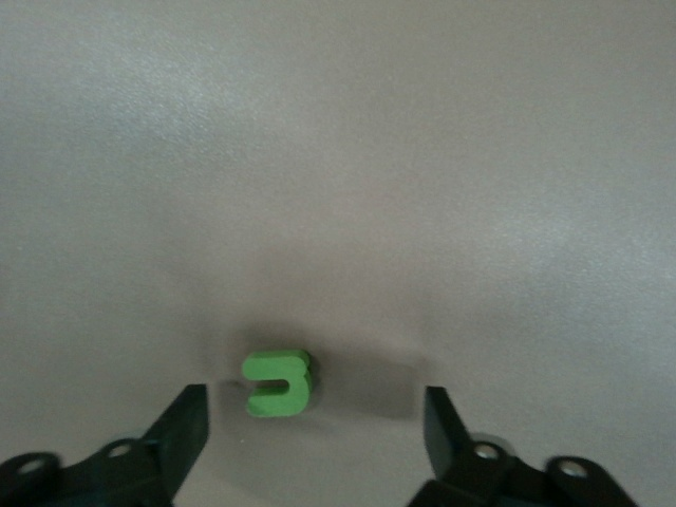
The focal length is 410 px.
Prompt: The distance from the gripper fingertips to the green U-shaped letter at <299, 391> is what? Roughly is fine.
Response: 0.02 meters.

